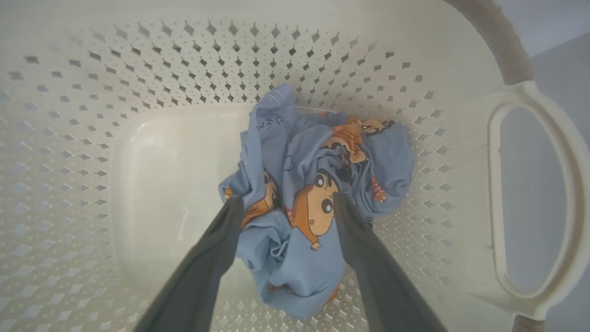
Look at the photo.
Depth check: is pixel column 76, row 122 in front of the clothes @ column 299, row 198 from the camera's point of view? no
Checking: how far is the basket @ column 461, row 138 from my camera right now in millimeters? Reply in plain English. The camera is 137 mm from the basket @ column 461, row 138.
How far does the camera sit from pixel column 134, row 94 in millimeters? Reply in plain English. Depth: 186 mm.
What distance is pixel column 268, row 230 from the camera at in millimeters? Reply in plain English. It's 141 mm away.
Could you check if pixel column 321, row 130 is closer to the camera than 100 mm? no
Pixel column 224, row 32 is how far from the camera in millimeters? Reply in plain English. Roughly 135 mm.
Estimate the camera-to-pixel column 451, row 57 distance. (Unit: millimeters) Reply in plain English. Depth: 123 mm.
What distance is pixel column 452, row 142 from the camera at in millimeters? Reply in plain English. Pixel column 452, row 142 sits about 143 mm away.
